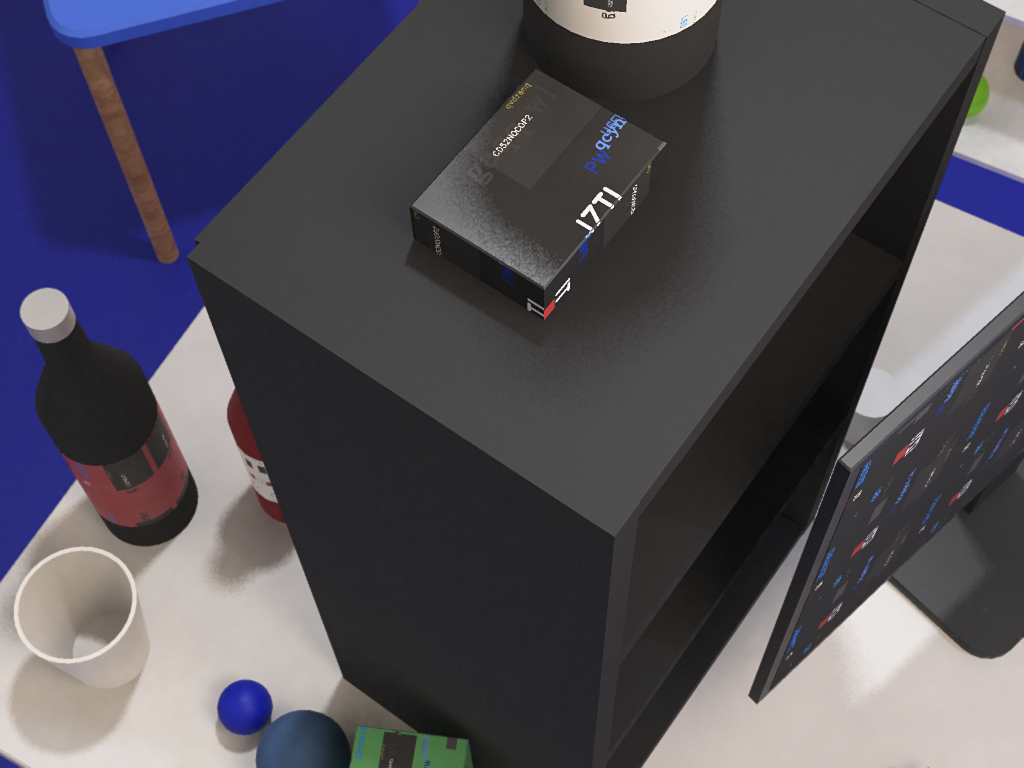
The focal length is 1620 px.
Query: depth from camera for the ball seen at (244, 707)
Result: roughly 1155 mm
Query: Between the box seen at (538, 192) and the bottle seen at (108, 427), which is further from where the shot was taken?
Result: the bottle
Query: How far are the bottle seen at (108, 427) and the cup seen at (84, 616) from each other?
Result: roughly 200 mm
Query: What distance is there between pixel (237, 454) and the ball seen at (244, 707)?
Result: roughly 222 mm
Query: Distance of the cup seen at (84, 616) from the lens?
Result: roughly 1215 mm
Query: For my depth test, please say which of pixel (77, 738) and pixel (341, 185) is the farther object.
Result: pixel (77, 738)
